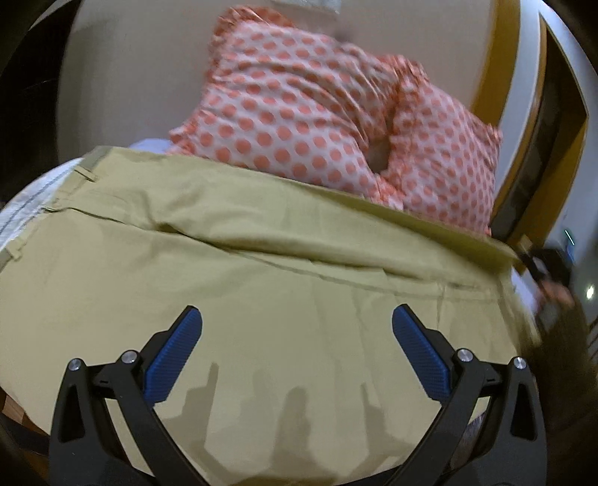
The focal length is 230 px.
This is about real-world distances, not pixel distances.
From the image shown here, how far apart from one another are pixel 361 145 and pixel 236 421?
590 millimetres

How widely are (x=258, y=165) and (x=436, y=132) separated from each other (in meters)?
0.454

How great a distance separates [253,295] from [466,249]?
418 mm

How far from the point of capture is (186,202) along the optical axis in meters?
0.256

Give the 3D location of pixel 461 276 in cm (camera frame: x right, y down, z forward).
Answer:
(29.4, 5.6, 33.8)

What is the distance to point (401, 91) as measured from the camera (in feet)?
1.552

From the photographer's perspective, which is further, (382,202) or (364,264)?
(382,202)

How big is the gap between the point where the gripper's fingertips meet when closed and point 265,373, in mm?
65

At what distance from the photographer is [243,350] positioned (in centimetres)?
15.8

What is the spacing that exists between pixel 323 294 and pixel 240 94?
16.13 inches

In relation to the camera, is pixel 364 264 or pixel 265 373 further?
pixel 364 264

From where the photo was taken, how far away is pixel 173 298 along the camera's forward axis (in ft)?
0.559

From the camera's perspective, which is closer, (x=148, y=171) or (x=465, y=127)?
(x=148, y=171)

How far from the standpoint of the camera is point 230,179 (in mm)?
350

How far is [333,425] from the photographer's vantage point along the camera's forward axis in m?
0.125

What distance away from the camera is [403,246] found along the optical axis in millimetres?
351

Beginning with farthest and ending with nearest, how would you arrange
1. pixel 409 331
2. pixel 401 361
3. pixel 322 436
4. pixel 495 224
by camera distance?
pixel 495 224 > pixel 401 361 > pixel 322 436 > pixel 409 331

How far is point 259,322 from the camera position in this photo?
0.182m

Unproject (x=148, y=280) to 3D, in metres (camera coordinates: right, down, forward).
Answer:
(-0.133, 0.031, 0.170)

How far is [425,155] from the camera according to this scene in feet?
1.594

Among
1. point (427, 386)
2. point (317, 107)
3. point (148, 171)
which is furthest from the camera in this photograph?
point (317, 107)

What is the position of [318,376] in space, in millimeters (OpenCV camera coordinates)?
(15, 100, 156)

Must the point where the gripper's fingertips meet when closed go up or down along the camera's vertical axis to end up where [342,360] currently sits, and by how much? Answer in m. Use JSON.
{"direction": "down", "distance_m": 0.060}

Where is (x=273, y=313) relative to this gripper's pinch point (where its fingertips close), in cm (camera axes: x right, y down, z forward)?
(-2.2, 2.4, 6.3)

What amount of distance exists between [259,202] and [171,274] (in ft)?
0.572

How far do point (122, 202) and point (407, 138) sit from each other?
63.0 centimetres

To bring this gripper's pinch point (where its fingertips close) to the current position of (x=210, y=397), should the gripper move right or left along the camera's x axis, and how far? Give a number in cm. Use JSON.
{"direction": "left", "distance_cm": 5.8}
